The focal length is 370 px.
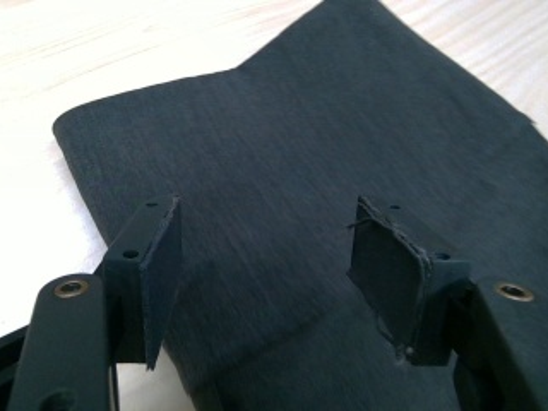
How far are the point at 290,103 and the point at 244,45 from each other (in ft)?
0.173

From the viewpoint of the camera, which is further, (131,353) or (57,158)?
(57,158)

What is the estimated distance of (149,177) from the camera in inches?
6.39

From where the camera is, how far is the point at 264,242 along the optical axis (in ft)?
0.528

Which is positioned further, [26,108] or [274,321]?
[26,108]

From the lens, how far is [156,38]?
0.688 ft

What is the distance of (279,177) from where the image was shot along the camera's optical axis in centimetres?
17.6

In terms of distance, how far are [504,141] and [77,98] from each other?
22.9 cm

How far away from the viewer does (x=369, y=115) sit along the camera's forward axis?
0.209 m

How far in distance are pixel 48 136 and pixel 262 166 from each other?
0.337 feet

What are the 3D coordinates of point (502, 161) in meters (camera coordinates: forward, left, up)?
(0.211, -0.122, 0.023)

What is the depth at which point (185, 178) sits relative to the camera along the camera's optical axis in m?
0.167

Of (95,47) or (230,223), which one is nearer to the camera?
(230,223)

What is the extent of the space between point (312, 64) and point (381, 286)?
0.518 ft

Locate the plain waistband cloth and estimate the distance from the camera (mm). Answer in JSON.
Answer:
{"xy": [286, 146], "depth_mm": 185}

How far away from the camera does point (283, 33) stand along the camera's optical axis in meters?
0.225

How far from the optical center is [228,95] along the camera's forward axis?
19.3 centimetres

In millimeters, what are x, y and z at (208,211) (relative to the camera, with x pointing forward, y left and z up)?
(162, 29, -3)
